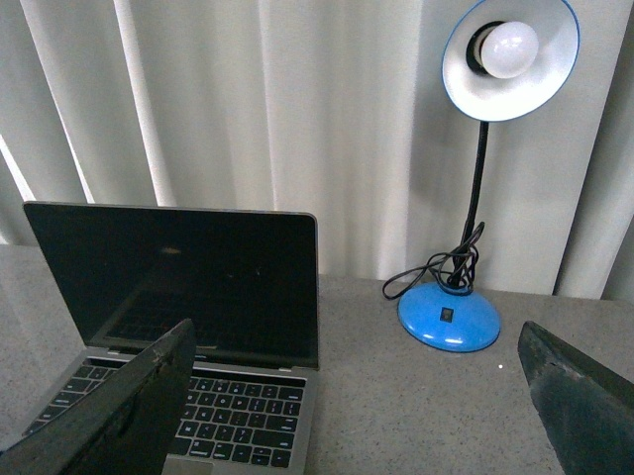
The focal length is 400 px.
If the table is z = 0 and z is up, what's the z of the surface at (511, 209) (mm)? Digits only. 141
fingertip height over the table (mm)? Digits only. 303
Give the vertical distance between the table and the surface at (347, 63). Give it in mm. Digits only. 325
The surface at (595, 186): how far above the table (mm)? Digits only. 178
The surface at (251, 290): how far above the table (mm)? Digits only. 130
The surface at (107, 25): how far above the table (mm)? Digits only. 371
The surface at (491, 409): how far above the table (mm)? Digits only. 0
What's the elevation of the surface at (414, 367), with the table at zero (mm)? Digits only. 0
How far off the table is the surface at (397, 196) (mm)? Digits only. 152
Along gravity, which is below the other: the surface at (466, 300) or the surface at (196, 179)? surface at (466, 300)
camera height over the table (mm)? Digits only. 372
